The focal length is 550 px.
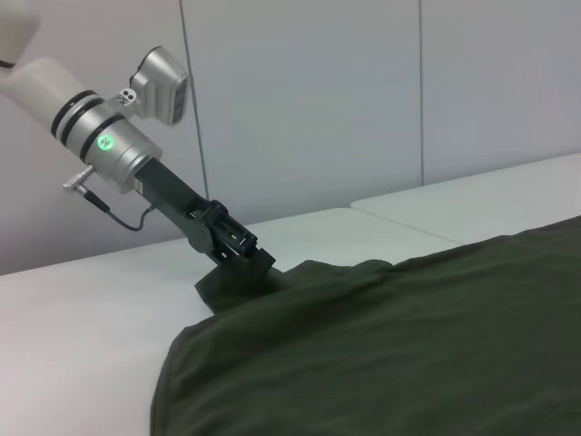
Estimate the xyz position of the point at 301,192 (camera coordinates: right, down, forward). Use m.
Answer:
(0.010, -0.045, 0.912)

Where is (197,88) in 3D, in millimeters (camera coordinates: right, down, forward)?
(-145, -193, 816)

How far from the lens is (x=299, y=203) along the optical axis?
0.92 meters

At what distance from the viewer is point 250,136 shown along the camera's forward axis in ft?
2.82

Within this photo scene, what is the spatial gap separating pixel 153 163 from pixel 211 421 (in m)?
0.28

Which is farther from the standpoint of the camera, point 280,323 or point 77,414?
point 280,323

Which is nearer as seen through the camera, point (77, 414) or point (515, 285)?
point (77, 414)

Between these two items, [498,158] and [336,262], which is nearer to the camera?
[336,262]

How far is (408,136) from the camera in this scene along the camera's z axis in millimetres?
966

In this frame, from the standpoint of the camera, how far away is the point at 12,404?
40.4 centimetres

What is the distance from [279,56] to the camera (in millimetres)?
850

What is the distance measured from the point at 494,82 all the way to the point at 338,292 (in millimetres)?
673

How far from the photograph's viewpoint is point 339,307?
49.1cm

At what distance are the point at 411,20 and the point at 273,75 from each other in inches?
10.19

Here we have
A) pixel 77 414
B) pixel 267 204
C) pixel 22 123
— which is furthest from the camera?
pixel 267 204

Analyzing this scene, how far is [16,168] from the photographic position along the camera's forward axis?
74.5 centimetres

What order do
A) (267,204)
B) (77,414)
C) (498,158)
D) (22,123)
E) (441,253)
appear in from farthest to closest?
(498,158) > (267,204) > (22,123) > (441,253) > (77,414)

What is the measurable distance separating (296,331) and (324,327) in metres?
0.02

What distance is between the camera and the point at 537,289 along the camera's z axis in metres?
0.51

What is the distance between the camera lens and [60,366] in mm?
454

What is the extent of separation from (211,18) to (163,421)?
0.61 metres

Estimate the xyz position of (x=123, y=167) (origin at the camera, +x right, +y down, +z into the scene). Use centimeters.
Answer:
(-16.6, -4.9, 53.0)

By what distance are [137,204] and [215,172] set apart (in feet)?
0.41
